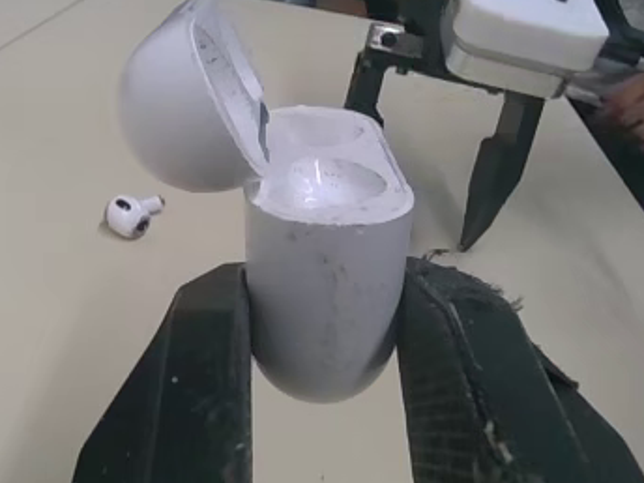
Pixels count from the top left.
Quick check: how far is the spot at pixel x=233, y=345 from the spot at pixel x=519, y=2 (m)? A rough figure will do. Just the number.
0.22
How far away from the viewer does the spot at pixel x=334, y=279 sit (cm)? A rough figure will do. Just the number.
8
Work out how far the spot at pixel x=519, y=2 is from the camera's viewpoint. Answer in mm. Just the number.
253
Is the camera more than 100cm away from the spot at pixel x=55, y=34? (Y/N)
N
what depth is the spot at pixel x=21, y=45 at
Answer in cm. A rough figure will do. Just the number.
45
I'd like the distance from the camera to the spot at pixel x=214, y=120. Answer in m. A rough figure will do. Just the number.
0.09
